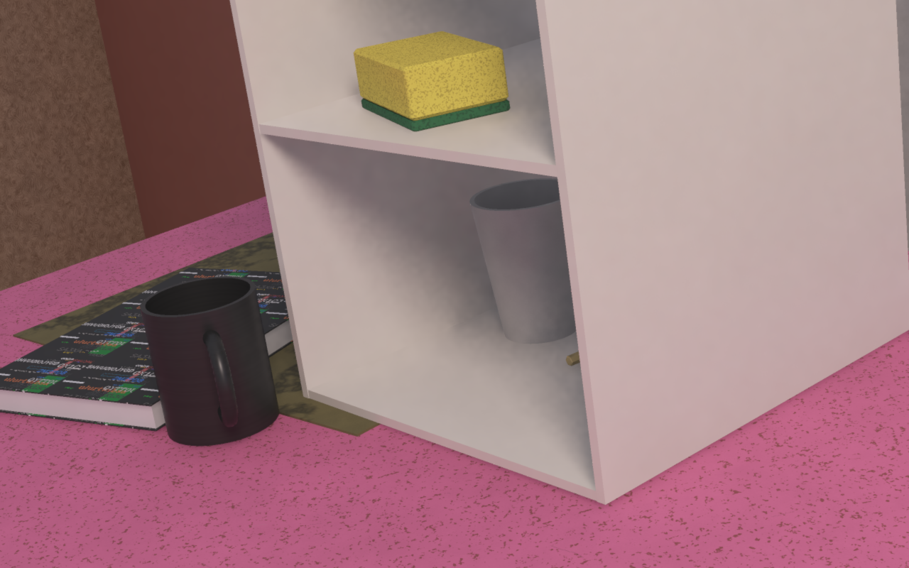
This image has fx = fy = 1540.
Operator: Tell me if the sponge at (432, 80) is nearer to the camera than 40 centimeters. Write 1 for yes and 0 for no.
Robot: 0
Operator: The cup at (526, 258) — depth?
Robot: 98.1 centimeters.
Operator: Estimate depth: the mug at (210, 360).
Robot: 89.4 centimeters.
Operator: From the camera's point of view, which is nearer: the spot at (579, 400) or the spot at (657, 60)?
Robot: The spot at (657, 60).
